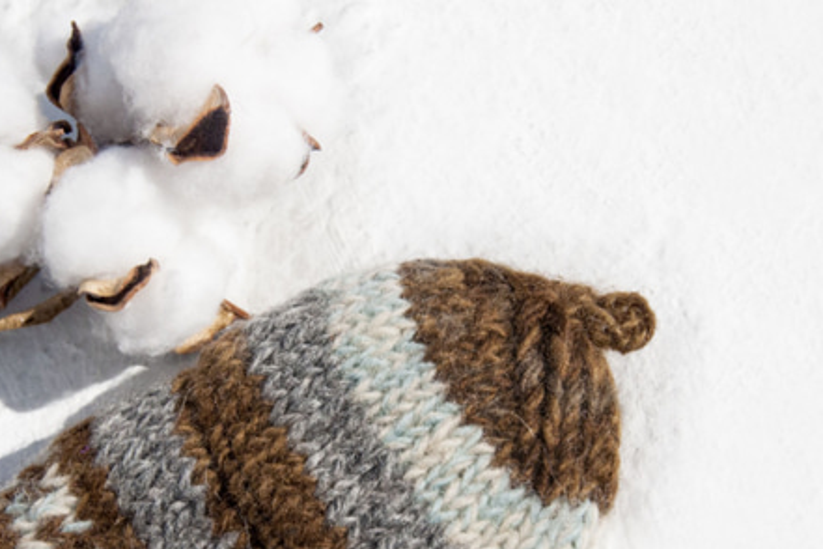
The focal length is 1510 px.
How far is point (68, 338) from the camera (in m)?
0.47
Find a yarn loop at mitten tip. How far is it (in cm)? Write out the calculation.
Position in the image: (618, 322)
Opposite edges: (581, 312), (654, 327)
Apparent size = sqrt((654 - 581)^2 + (327 - 312)^2) = 75 px
True size: about 2.0 cm
Distance = focal length * true size / apparent size = 1510 * 2.0 / 75 = 40.3 cm
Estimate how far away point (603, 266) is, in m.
0.45
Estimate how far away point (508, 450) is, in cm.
39.3
